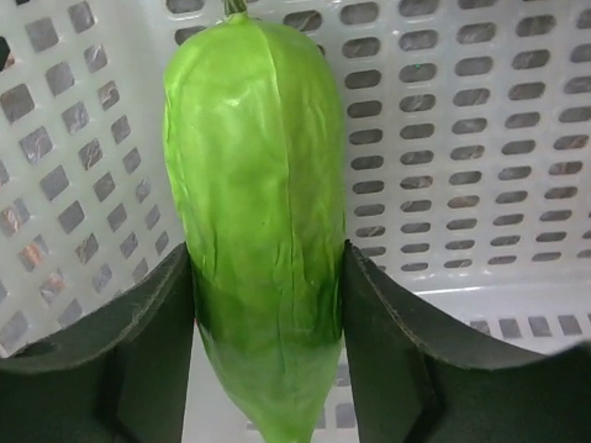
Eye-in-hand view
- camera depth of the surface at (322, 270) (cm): 12.6
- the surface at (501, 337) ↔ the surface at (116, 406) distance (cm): 14.2
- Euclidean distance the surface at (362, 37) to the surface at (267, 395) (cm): 10.3
